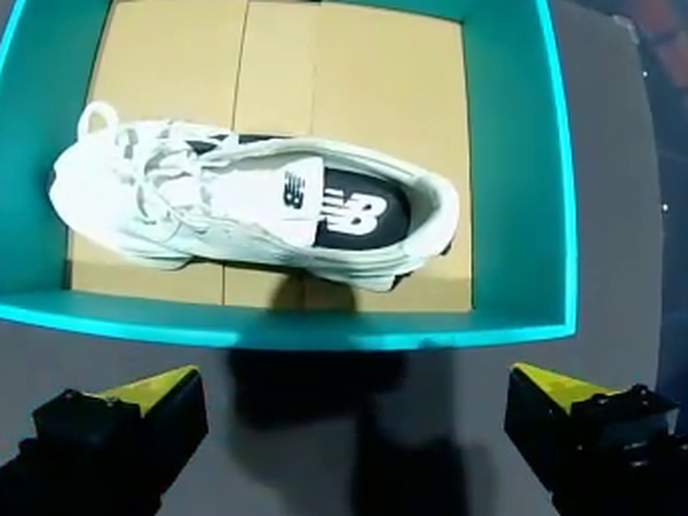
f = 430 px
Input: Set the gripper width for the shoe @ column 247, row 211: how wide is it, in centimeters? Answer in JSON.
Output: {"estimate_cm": 7.3}
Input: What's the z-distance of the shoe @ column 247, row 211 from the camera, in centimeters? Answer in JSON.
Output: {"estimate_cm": 24.3}
